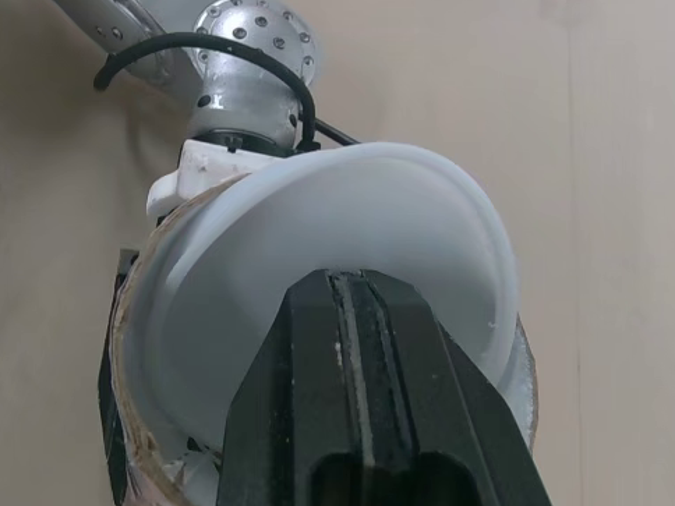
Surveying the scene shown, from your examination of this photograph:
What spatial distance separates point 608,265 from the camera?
359mm

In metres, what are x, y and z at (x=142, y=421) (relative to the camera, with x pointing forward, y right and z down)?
(0.093, -0.034, 0.029)

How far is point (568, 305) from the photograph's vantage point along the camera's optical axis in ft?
1.09

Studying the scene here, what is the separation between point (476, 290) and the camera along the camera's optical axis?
0.341 ft

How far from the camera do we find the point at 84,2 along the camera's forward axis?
0.22 metres

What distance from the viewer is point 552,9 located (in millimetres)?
465

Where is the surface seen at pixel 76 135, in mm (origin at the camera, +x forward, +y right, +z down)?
(267, -132, -59)

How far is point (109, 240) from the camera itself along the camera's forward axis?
9.91 inches

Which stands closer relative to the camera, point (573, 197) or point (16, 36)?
point (16, 36)

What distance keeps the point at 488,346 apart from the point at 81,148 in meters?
0.23

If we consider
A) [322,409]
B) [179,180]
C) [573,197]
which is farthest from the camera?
[573,197]

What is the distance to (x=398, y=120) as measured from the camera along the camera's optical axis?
0.35m

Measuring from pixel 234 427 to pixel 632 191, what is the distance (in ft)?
1.33

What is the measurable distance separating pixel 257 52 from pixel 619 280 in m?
0.27

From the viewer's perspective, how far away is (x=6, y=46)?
273 mm

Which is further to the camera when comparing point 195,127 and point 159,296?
point 195,127

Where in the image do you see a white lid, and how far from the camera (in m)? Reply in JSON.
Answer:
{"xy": [313, 259], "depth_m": 0.098}

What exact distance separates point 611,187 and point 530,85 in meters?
0.09
